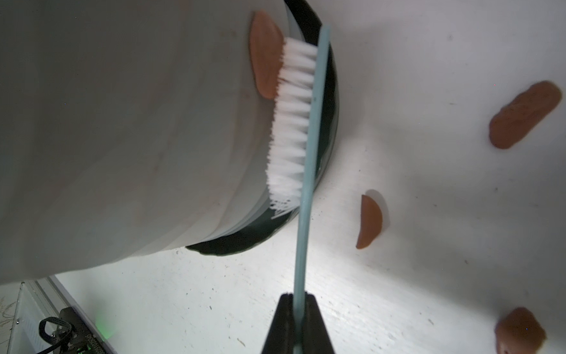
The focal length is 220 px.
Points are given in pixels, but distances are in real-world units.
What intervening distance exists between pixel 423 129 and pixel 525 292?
0.320 feet

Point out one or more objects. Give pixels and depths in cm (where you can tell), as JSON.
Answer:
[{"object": "brush", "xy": [294, 123], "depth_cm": 8.7}, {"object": "black saucer", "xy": [330, 131]}]

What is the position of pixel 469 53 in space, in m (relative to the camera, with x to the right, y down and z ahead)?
(0.114, -0.070, 0.129)

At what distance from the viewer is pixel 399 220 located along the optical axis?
13.8cm

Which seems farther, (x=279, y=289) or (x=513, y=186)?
(x=279, y=289)

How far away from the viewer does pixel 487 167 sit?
0.120 metres

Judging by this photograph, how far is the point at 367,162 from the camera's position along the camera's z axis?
151 mm

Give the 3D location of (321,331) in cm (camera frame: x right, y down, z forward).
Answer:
(1.3, 4.8, 7.1)

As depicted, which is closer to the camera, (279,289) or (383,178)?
(383,178)

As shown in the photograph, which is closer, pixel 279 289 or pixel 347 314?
pixel 347 314

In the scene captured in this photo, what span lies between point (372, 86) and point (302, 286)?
13.5 centimetres

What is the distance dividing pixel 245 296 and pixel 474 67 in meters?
0.227

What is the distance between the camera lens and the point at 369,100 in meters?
0.154

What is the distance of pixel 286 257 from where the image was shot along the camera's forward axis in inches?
6.87

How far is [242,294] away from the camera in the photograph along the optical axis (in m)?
0.192

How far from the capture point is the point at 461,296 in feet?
0.392

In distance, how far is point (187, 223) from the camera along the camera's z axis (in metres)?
0.101

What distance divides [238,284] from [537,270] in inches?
7.82
